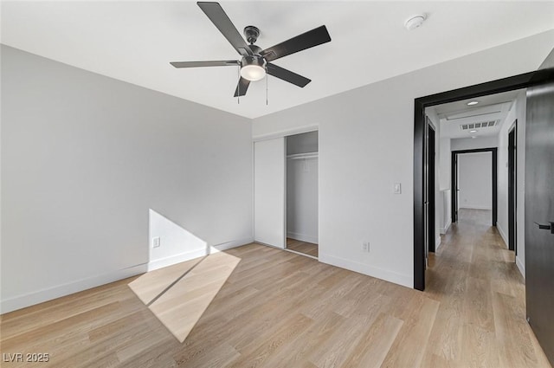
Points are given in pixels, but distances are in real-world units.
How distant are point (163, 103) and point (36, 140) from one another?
139 cm

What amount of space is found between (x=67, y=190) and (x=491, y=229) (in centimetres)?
812

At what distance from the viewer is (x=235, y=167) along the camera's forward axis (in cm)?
409

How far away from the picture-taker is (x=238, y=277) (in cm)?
281

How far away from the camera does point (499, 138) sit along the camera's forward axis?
18.9 ft

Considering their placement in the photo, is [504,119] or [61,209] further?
[504,119]

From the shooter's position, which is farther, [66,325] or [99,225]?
[99,225]

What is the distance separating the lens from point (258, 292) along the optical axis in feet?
8.04

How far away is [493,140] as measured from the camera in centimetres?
648

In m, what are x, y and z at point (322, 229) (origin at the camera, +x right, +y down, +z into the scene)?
(0.68, 0.67, 3.32)

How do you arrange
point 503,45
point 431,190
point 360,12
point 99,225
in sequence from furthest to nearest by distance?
point 431,190 > point 99,225 > point 503,45 > point 360,12

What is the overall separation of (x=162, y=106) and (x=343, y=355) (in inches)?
136

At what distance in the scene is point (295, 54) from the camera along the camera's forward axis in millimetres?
2168

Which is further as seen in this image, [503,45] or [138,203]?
[138,203]

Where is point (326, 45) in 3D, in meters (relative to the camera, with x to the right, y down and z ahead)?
(0.45, -1.26, 2.02)

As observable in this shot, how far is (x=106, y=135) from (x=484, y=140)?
29.7ft

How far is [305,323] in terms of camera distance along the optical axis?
6.27 feet

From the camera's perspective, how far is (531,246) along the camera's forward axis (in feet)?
5.80

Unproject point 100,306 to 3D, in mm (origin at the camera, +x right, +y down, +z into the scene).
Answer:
(-1708, 1192, 2160)

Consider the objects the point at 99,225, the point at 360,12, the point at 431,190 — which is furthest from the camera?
the point at 431,190

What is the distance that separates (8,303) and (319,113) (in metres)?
4.01

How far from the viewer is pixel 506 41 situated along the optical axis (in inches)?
77.6

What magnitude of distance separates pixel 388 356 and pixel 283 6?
2554 millimetres
